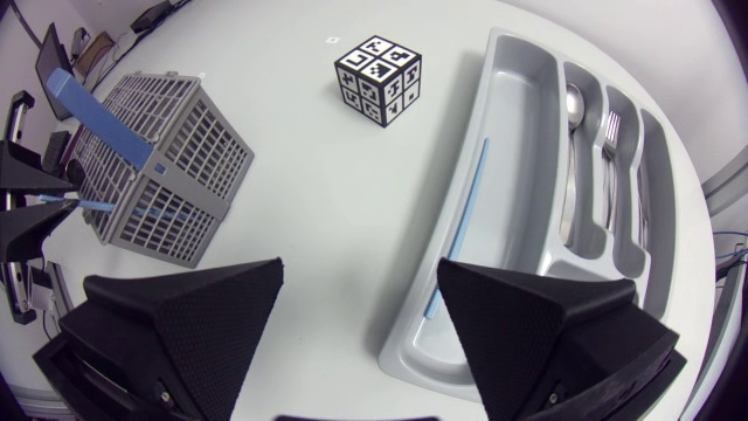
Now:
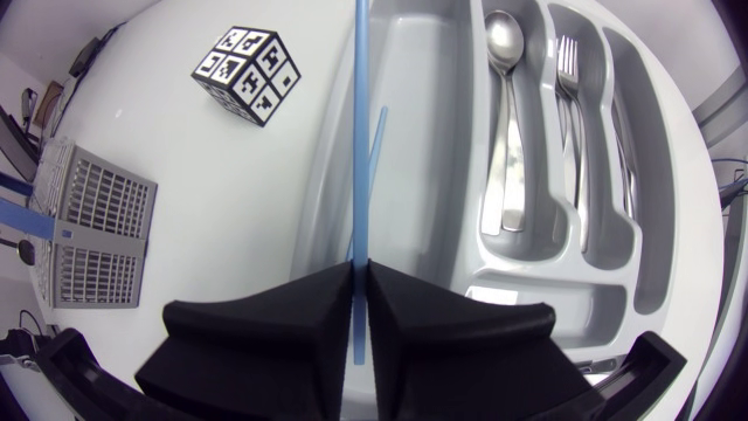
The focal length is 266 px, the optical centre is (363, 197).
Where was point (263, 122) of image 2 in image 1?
[385, 125]
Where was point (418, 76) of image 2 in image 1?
[510, 121]
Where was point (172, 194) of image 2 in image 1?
[271, 167]
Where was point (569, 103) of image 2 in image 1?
[608, 163]
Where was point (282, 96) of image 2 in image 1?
[404, 107]
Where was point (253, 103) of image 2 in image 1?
[388, 105]
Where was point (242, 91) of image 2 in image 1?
[387, 93]
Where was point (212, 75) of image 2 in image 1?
[361, 70]
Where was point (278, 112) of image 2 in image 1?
[397, 121]
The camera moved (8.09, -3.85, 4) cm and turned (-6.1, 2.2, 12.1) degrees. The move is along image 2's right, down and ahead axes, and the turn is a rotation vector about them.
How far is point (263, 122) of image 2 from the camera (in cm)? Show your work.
Same point in image 1: (385, 125)
Lens distortion: too large to triangulate
Depth by eye ~ 21.2 cm
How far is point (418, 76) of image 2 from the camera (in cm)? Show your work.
Same point in image 1: (510, 121)
Lens distortion: too large to triangulate
Depth by eye ~ 20.4 cm
